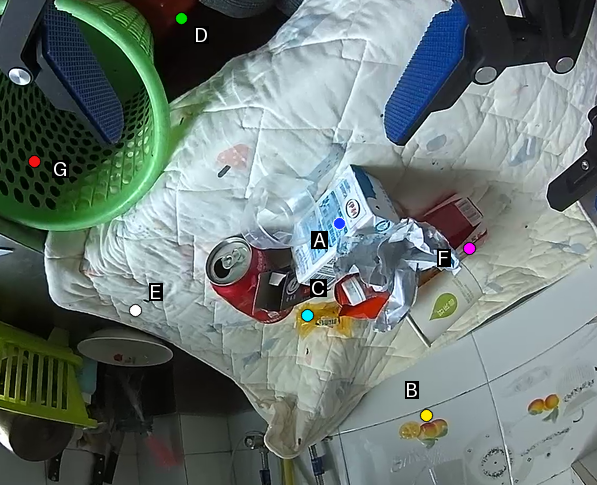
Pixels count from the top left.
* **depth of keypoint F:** 33.1 centimeters.
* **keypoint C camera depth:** 51.5 centimeters.
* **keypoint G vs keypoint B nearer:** Keypoint G.
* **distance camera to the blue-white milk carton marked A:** 28.4 centimeters.
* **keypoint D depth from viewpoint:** 35.9 centimeters.
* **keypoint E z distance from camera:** 42.4 centimeters.
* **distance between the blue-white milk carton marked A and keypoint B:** 48.7 centimeters.
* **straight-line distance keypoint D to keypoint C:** 49.8 centimeters.
